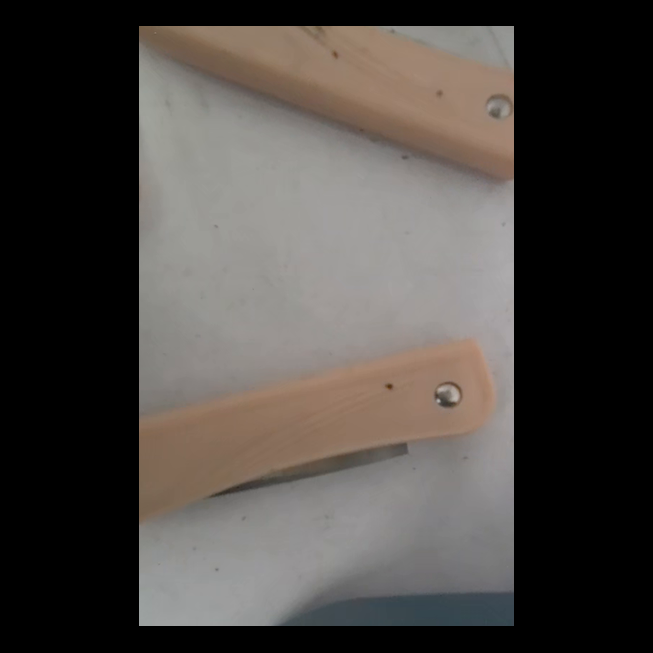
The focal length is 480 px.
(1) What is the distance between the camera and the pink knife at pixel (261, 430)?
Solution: ~101 mm.
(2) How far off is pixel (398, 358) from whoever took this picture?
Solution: ~104 mm.
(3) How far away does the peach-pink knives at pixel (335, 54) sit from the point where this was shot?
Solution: ~111 mm.
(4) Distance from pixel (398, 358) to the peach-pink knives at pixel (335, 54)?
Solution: ~66 mm.
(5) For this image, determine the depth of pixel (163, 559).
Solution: ~106 mm.
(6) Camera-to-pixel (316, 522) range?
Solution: ~106 mm.
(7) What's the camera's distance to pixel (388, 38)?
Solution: ~112 mm.
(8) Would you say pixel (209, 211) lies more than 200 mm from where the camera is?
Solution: No.
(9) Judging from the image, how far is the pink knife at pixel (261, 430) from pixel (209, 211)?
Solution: ~52 mm.
